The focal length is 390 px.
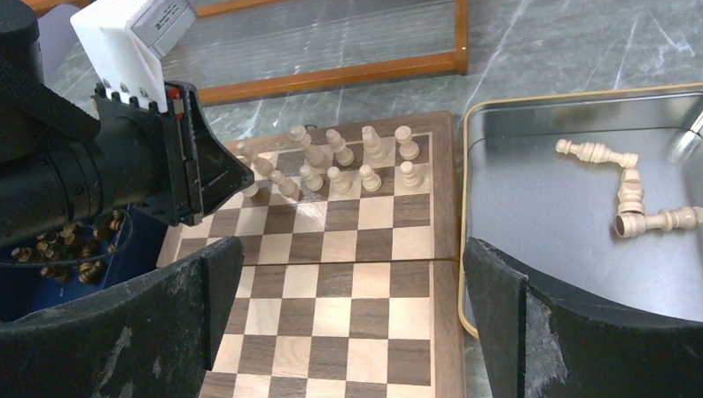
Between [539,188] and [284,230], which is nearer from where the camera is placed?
[539,188]

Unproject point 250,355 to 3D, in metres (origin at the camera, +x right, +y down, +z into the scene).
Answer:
(-0.081, 0.126, 0.310)

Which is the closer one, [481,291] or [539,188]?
[481,291]

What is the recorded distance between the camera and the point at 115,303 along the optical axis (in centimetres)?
8.8

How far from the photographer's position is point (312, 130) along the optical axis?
1.308ft

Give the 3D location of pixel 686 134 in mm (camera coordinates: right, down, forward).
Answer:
(267, -52, 293)

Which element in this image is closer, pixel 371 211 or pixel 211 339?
pixel 211 339

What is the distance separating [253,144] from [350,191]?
134 millimetres

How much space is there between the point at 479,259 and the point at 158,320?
0.311ft

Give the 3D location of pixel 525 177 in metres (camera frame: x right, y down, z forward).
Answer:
(0.148, -0.018, 0.322)

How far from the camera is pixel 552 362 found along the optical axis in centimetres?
7.8

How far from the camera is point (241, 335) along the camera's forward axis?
0.321m

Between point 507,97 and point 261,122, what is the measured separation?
276 mm

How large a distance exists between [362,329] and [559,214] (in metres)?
0.180

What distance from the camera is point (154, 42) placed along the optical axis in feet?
0.743

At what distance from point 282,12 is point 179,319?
0.534m

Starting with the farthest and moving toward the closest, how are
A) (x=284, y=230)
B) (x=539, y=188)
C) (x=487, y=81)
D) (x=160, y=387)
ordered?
(x=487, y=81), (x=284, y=230), (x=539, y=188), (x=160, y=387)

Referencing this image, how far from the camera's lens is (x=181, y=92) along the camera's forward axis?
0.838ft

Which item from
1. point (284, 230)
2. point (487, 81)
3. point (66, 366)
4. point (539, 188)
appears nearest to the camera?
point (66, 366)

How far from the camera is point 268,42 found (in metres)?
0.528

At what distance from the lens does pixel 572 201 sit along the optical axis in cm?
30.1

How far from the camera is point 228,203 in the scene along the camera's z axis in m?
0.390

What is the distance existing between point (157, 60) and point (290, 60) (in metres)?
0.286
